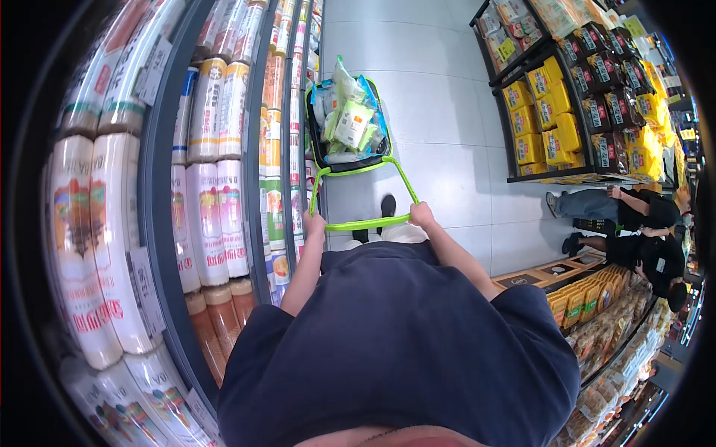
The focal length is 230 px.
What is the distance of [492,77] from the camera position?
1503 mm

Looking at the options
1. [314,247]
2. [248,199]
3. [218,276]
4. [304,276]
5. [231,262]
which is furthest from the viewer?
[314,247]

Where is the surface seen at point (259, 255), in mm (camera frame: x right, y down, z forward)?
(-244, 79, 488)

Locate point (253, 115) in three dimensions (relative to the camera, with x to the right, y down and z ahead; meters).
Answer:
(-0.272, -0.262, 0.472)

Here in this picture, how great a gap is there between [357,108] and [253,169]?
61.6 centimetres

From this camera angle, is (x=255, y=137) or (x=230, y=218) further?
(x=255, y=137)

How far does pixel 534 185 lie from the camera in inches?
62.18

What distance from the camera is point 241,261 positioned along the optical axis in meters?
0.429

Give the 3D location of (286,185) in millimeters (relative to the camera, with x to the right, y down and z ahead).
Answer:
(-279, -128, 781)

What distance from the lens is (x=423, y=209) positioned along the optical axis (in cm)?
65.6

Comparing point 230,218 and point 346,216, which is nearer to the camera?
point 230,218

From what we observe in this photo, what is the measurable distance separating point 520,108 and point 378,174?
1251mm

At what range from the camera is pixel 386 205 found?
1.521 meters

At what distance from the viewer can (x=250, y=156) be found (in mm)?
470

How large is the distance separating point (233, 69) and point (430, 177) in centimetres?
143.9

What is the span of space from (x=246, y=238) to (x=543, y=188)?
2233mm

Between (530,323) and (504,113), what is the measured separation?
194.6 centimetres

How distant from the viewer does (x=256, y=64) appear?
45.2 centimetres

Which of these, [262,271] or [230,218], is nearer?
[230,218]

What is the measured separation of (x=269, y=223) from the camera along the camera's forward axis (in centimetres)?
71.9

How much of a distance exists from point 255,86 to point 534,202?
6.928ft

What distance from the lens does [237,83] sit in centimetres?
41.3

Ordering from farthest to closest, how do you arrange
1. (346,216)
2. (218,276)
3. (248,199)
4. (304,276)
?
(346,216)
(304,276)
(248,199)
(218,276)
